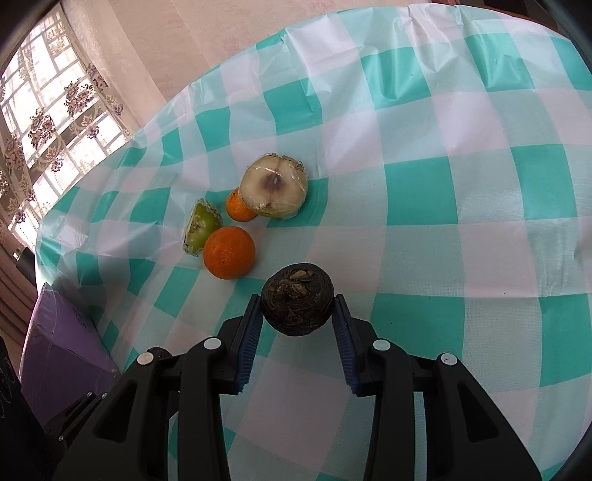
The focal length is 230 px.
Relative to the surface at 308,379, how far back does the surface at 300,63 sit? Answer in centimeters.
around 5.8 centimetres
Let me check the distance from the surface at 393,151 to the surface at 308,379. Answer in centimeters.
around 18.1 centimetres
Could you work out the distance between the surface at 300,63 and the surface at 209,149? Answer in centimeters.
around 16.2 centimetres
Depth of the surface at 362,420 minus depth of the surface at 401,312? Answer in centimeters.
around -3.1 centimetres
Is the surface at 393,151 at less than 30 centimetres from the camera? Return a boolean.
true
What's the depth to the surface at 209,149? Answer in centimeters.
around 26.8 centimetres
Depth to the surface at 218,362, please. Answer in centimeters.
around 7.0 centimetres
